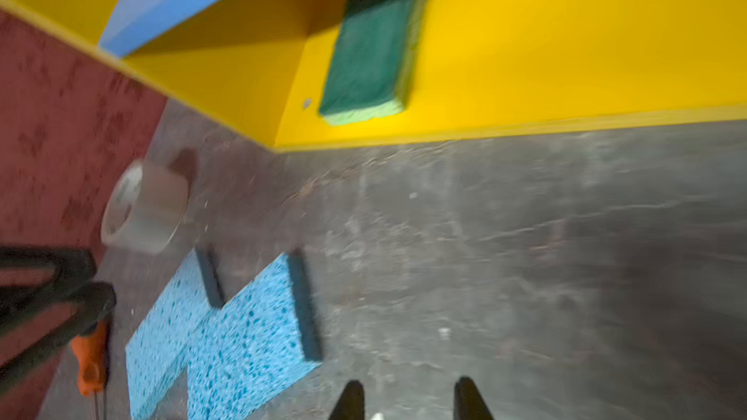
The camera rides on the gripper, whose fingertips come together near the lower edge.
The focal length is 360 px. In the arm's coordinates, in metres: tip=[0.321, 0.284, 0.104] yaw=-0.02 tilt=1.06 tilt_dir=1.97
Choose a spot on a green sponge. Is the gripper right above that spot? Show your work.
Green sponge: at (375, 47)
Going straight down, the gripper lands at: (516, 393)
Offset right in the image ≈ -0.056 m
Offset up in the image ≈ 0.200 m
Image right, in the arm's axes = (cos(yaw), sin(yaw)) = (cos(-0.02), sin(-0.02)) = (1.000, -0.020)
Image up, in the arm's axes = (-sin(yaw), cos(yaw)) = (0.020, 1.000)
Move = offset right × image right + offset up × image up = -0.056 × (1.000, -0.020) + 0.200 × (0.020, 1.000) = (-0.052, 0.201) m
Goal = tip + move = (0.321, 0.284) + (-0.052, 0.201) = (0.269, 0.485) m
Length of the move = √((-0.052)² + 0.201²) = 0.208 m
Lined up (within 0.02 m)? 0.208 ≥ 0.02, so no
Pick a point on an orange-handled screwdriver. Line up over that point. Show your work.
Orange-handled screwdriver: at (94, 357)
Going straight down, the gripper lands at: (516, 393)
Offset right in the image ≈ -0.442 m
Offset up in the image ≈ 0.029 m
Image right, in the arm's axes = (cos(yaw), sin(yaw)) = (cos(-0.02), sin(-0.02)) = (1.000, -0.020)
Image up, in the arm's axes = (-sin(yaw), cos(yaw)) = (0.020, 1.000)
Move = offset right × image right + offset up × image up = -0.442 × (1.000, -0.020) + 0.029 × (0.020, 1.000) = (-0.441, 0.038) m
Goal = tip + move = (0.321, 0.284) + (-0.441, 0.038) = (-0.120, 0.322) m
Length of the move = √((-0.441)² + 0.038²) = 0.443 m
Lined up before the move (within 0.02 m)? 0.443 ≥ 0.02, so no
